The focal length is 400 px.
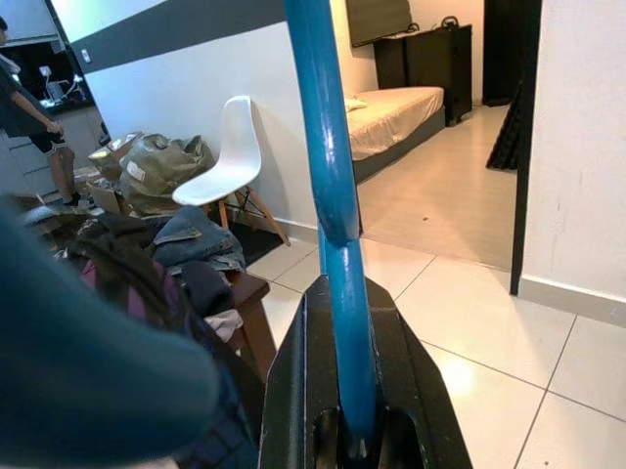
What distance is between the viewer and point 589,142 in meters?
1.02

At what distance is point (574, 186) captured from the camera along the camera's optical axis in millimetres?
1090

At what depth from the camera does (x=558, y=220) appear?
1159 millimetres

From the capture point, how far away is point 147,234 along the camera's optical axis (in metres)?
0.52

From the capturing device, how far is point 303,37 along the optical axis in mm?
65

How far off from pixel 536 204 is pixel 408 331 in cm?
127.6

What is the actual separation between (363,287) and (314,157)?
2.4cm

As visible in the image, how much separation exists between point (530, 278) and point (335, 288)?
1.43 metres

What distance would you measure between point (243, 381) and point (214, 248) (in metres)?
0.19

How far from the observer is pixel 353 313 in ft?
0.22

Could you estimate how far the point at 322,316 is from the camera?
7.9 cm

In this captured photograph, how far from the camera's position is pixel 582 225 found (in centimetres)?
112.2

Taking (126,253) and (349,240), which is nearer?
(349,240)

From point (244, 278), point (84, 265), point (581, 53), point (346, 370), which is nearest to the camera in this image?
point (346, 370)

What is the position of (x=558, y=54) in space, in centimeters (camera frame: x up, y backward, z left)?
(43.3, -98.3, -60.8)

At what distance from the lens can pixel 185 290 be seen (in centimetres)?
43.2

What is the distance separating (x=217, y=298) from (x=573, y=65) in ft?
3.39

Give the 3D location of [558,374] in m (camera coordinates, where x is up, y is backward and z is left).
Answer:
(-0.397, -1.086, -0.671)

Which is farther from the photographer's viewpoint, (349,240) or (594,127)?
(594,127)

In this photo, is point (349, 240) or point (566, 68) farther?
point (566, 68)

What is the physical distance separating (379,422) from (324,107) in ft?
0.17

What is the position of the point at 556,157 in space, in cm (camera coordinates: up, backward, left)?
(19.7, -109.0, -66.8)

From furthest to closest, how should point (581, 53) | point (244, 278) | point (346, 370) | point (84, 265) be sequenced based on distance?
point (581, 53) → point (244, 278) → point (84, 265) → point (346, 370)
